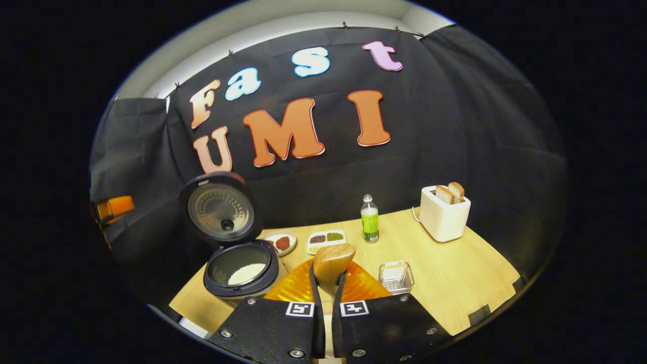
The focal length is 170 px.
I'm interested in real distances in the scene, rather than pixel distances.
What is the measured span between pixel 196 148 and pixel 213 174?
2.405 ft

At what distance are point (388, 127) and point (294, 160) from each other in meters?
0.49

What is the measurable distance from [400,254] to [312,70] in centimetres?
97.7

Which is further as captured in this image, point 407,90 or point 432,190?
point 407,90

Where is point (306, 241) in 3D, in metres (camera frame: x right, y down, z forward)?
(-0.083, 0.289, 0.697)

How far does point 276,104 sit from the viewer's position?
66.6 cm

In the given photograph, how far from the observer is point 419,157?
0.71m

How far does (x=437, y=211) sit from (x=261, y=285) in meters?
0.57

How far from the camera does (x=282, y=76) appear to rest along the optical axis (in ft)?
2.04

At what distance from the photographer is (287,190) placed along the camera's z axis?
31.74 inches

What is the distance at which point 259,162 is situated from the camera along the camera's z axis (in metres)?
0.76

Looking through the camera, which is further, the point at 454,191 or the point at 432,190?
the point at 432,190

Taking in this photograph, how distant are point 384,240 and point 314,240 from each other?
293 millimetres

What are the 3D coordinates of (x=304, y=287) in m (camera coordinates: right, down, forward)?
(-0.013, 0.076, 0.086)

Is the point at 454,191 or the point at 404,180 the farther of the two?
the point at 404,180

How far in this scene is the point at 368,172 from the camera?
761 millimetres

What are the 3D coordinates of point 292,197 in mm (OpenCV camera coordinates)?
(-161, 72, 818)

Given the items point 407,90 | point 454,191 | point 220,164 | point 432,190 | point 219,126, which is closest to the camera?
point 454,191

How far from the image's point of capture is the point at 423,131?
2.178 feet

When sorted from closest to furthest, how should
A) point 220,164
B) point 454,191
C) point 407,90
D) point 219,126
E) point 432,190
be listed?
point 454,191 < point 432,190 < point 407,90 < point 219,126 < point 220,164

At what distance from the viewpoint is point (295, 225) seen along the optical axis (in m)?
0.87

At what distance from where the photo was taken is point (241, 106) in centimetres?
67.4

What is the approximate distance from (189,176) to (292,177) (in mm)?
788
